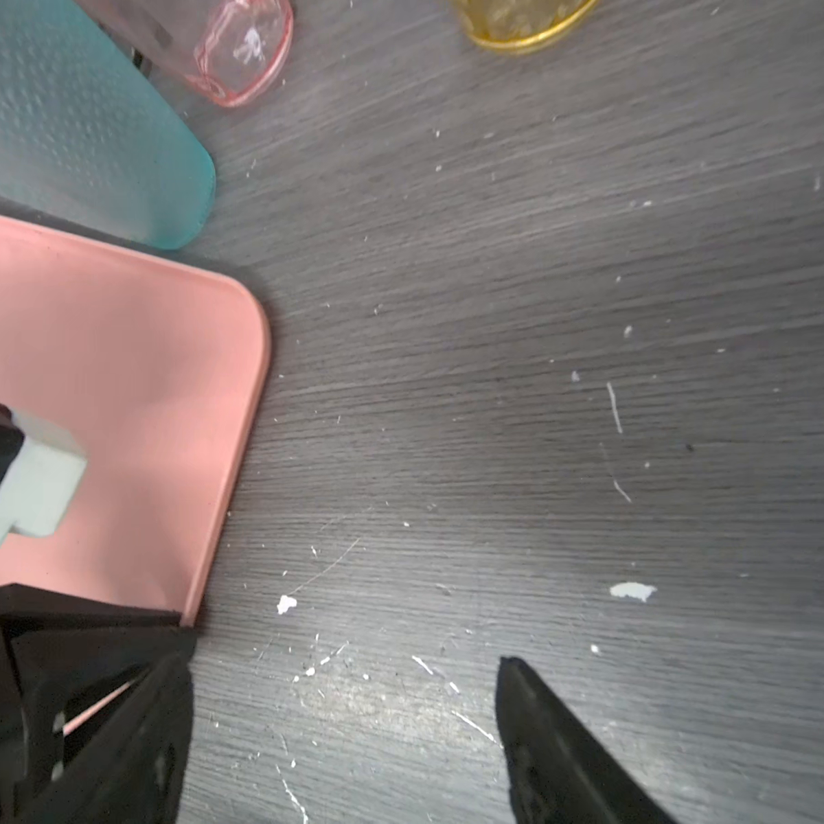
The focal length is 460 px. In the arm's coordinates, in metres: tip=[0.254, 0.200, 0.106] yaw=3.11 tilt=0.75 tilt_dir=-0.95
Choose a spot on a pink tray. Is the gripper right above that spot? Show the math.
Pink tray: at (109, 338)
Spot straight below the gripper: (459, 581)
Error right in the image ≈ -0.201 m
Error up in the image ≈ 0.112 m
Image right, in the arm's axes = (cos(yaw), sin(yaw)) = (cos(3.11), sin(3.11)) = (-1.000, 0.032)
Image up, in the arm's axes = (-sin(yaw), cos(yaw)) = (-0.032, -1.000)
Move = error right × image right + error up × image up = -0.201 × (-1.000, 0.032) + 0.112 × (-0.032, -1.000) = (0.197, -0.118) m
New position = tip + move = (0.254, 0.200) + (0.197, -0.118) = (0.451, 0.082) m
Distance to move = √(0.197² + (-0.118)²) = 0.230 m
Lined up (within 0.02 m)? 0.230 ≥ 0.02, so no
